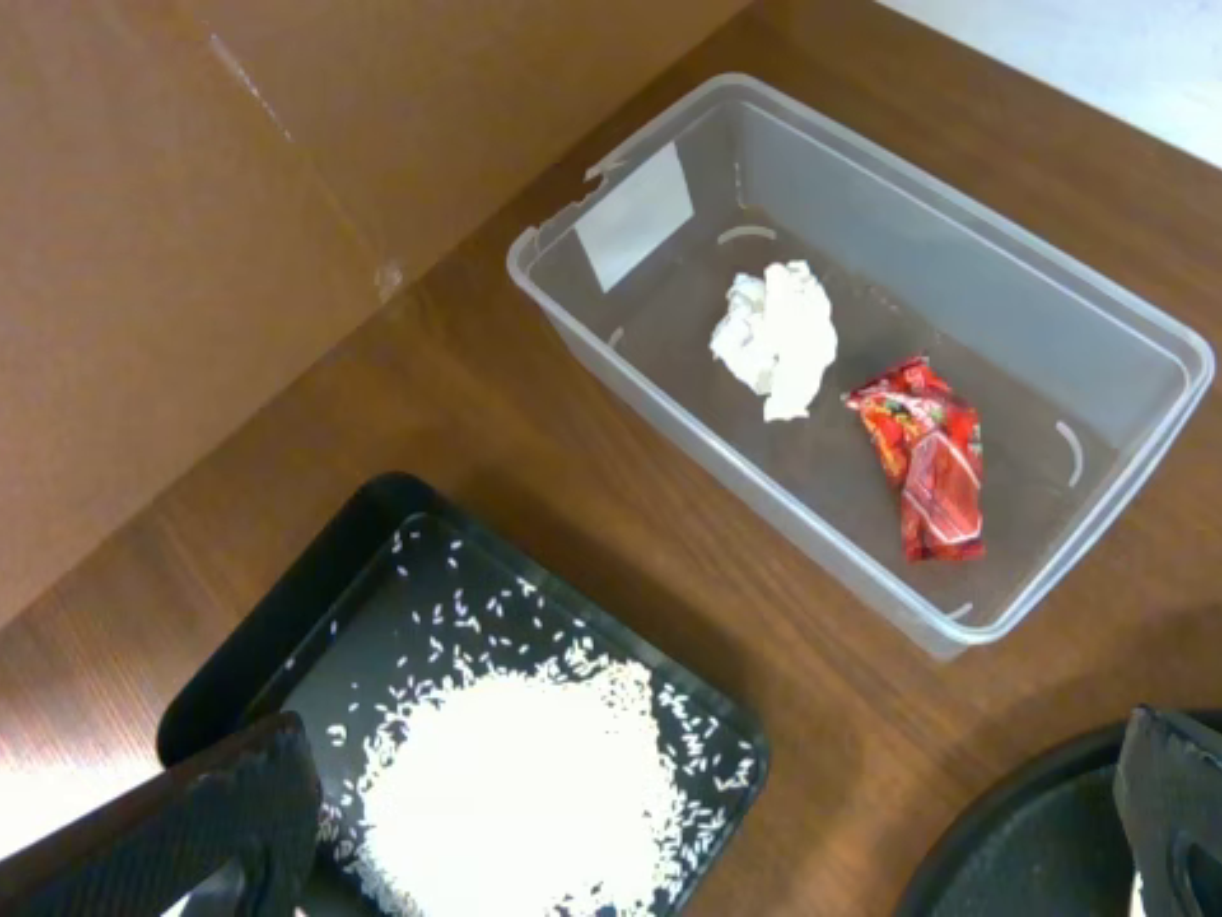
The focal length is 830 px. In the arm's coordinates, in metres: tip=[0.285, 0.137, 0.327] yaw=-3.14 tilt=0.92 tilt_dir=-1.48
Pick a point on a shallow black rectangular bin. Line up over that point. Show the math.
Shallow black rectangular bin: pixel (266, 676)
Where the gripper would land: (801, 840)
Error right in the image ≈ -0.289 m
Error up in the image ≈ 0.079 m
Image right, in the arm's axes = (cos(yaw), sin(yaw)) = (cos(-3.14), sin(-3.14)) = (-1.000, -0.002)
Image up, in the arm's axes = (-sin(yaw), cos(yaw)) = (0.002, -1.000)
Move = error right · image right + error up · image up = -0.289 · (-1.000, -0.002) + 0.079 · (0.002, -1.000) = (0.289, -0.078) m
Target = tip + move = (0.285, 0.137) + (0.289, -0.078) = (0.574, 0.059) m
Distance to move = √(0.289² + (-0.078)²) = 0.299 m
Lined up before moving (within 0.02 m)? 0.299 ≥ 0.02, so no
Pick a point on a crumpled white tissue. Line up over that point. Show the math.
Crumpled white tissue: pixel (775, 332)
Where the gripper would land: (801, 840)
Error right in the image ≈ -0.006 m
Error up in the image ≈ 0.263 m
Image right, in the arm's axes = (cos(yaw), sin(yaw)) = (cos(-3.14), sin(-3.14)) = (-1.000, -0.002)
Image up, in the arm's axes = (-sin(yaw), cos(yaw)) = (0.002, -1.000)
Move = error right · image right + error up · image up = -0.006 · (-1.000, -0.002) + 0.263 · (0.002, -1.000) = (0.007, -0.263) m
Target = tip + move = (0.285, 0.137) + (0.007, -0.263) = (0.292, -0.126) m
Distance to move = √(0.007² + (-0.263)²) = 0.263 m
Lined up before moving (within 0.02 m)? 0.263 ≥ 0.02, so no
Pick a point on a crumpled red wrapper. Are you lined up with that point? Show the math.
Crumpled red wrapper: pixel (920, 457)
Where the gripper would land: (801, 840)
Error right in the image ≈ 0.069 m
Error up in the image ≈ 0.186 m
Image right, in the arm's axes = (cos(yaw), sin(yaw)) = (cos(-3.14), sin(-3.14)) = (-1.000, -0.002)
Image up, in the arm's axes = (-sin(yaw), cos(yaw)) = (0.002, -1.000)
Move = error right · image right + error up · image up = 0.069 · (-1.000, -0.002) + 0.186 · (0.002, -1.000) = (-0.069, -0.186) m
Target = tip + move = (0.285, 0.137) + (-0.069, -0.186) = (0.216, -0.049) m
Distance to move = √((-0.069)² + (-0.186)²) = 0.198 m
Lined up (within 0.02 m)? 0.198 ≥ 0.02, so no
